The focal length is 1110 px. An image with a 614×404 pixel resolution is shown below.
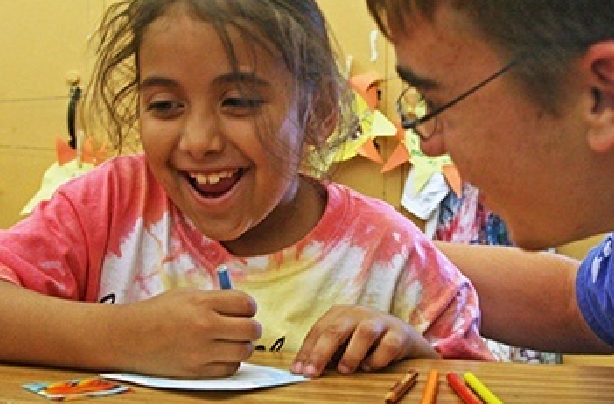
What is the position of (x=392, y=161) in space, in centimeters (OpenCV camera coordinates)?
(19, -9, 246)

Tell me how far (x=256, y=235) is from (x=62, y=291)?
241 mm

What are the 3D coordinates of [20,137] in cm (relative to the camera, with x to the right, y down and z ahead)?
(-67, -15, 259)

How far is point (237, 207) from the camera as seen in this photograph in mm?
1272

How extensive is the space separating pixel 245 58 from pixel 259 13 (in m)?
0.06

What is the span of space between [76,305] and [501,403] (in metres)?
0.41

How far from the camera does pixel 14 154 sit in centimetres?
259

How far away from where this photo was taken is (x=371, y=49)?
2.46 m

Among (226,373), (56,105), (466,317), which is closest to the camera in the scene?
(226,373)

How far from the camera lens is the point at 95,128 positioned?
8.06 ft

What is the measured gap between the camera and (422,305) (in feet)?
4.25

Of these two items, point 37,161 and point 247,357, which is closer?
point 247,357

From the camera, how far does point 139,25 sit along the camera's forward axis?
4.29 ft

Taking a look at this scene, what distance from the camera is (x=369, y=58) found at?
8.10 feet

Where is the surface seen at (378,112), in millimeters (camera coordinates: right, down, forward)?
(159, -198, 2460)

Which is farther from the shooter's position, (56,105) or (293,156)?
(56,105)

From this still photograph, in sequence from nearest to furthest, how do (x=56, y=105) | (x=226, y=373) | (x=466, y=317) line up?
(x=226, y=373), (x=466, y=317), (x=56, y=105)

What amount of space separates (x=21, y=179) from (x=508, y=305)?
1588 millimetres

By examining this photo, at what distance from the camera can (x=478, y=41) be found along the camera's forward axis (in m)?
0.76

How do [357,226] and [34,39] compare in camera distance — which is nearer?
[357,226]

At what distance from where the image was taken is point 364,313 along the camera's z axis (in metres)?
1.06

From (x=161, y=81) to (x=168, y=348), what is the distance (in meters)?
0.38

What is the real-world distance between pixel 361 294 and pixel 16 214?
1.50 m
